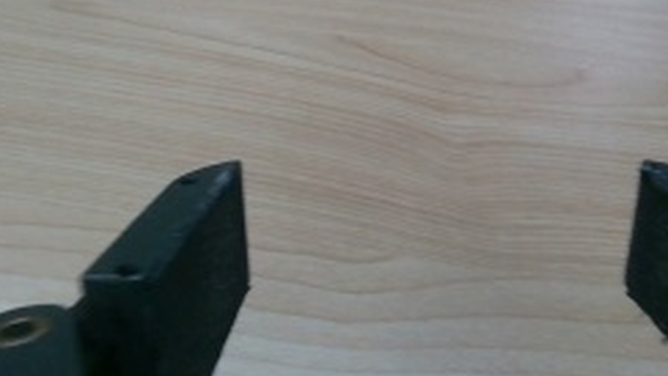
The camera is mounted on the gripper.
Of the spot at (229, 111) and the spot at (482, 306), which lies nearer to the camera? spot at (482, 306)
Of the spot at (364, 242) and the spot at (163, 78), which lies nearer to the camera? spot at (364, 242)
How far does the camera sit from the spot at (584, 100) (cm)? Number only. 21.4
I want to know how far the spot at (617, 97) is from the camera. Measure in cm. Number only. 21.5
